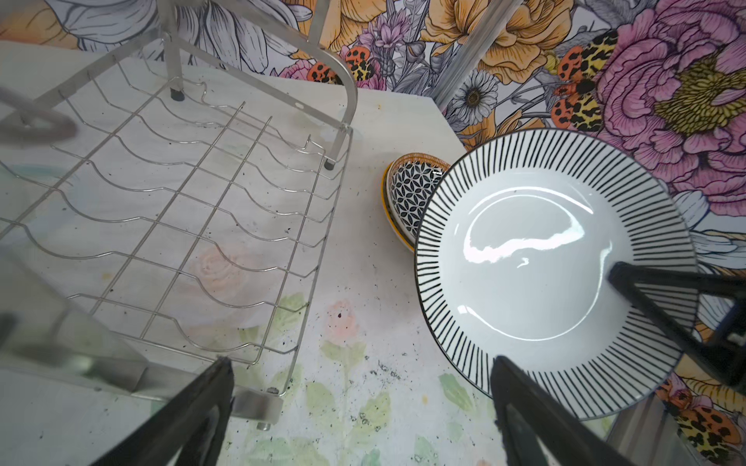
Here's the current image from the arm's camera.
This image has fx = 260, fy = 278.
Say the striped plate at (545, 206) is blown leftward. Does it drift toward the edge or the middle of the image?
the middle
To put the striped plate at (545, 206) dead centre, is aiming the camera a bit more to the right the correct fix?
yes
